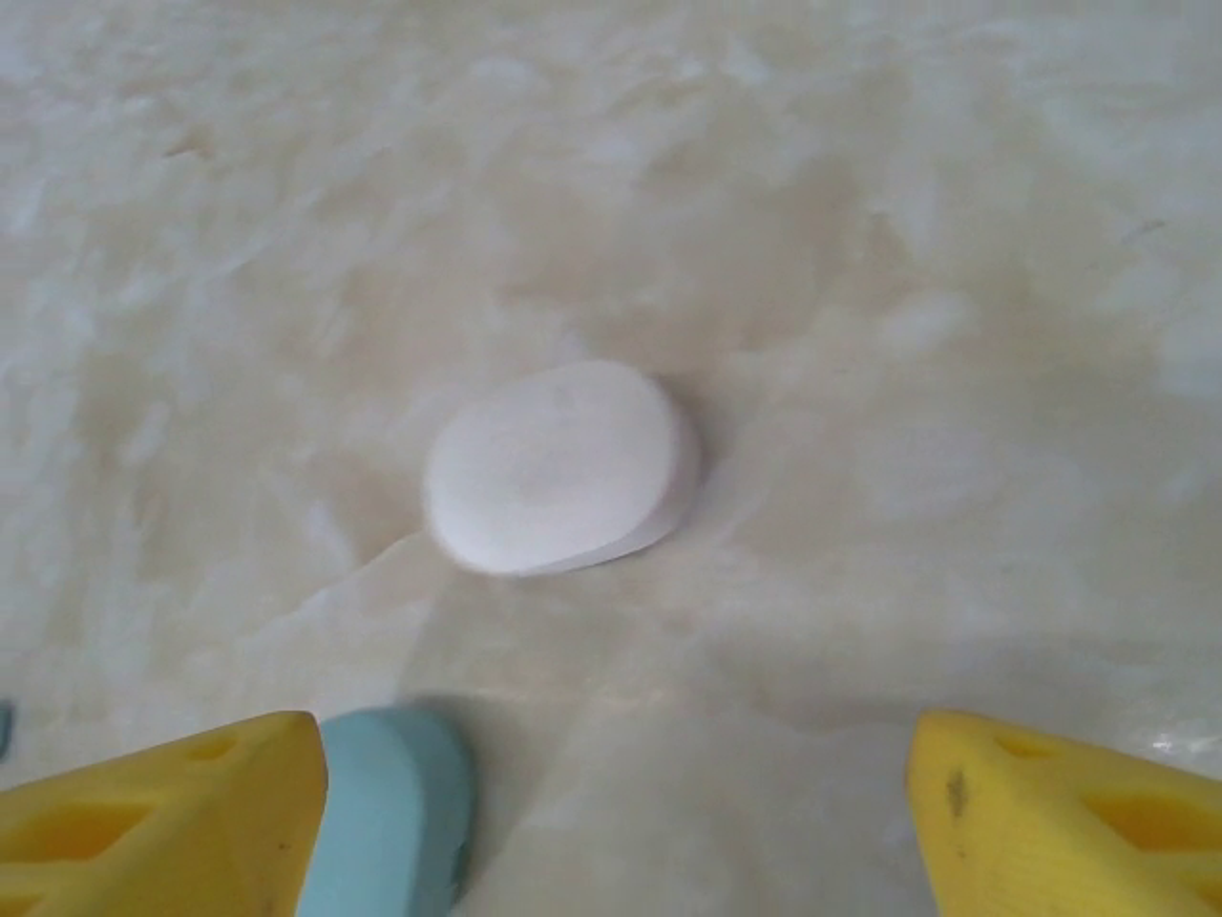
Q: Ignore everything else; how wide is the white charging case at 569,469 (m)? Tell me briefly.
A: The true width of the white charging case at 569,469 is 0.041 metres.
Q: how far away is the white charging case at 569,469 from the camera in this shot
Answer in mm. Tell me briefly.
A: From the lens, the white charging case at 569,469 is about 152 millimetres away.
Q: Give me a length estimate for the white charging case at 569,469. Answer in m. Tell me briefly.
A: Judging from the image, the white charging case at 569,469 is about 0.061 metres long.
